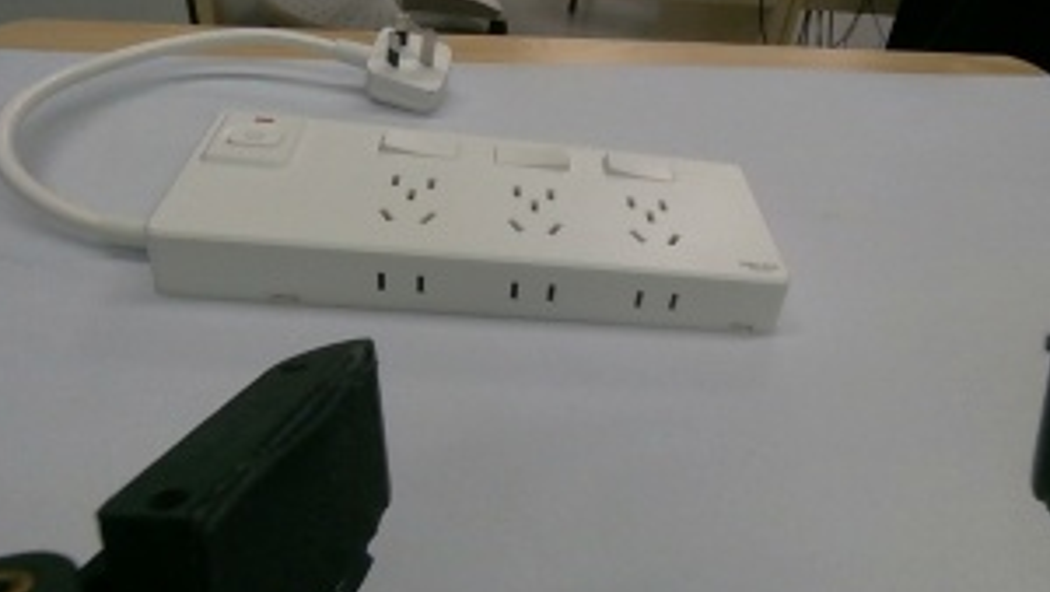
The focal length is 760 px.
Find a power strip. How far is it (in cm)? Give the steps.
Pixel: (323, 211)
Edges: (164, 199), (771, 242)
Span in the image = √((771 - 164)² + (242 - 199)²) = 609 px
True span ≈ 21.2 cm
Depth = focal length · true span / span in the image = 760 · 21.2 / 609 = 26.5 cm
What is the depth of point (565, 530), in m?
0.21
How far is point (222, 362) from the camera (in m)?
0.23
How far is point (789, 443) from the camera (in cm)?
24.9
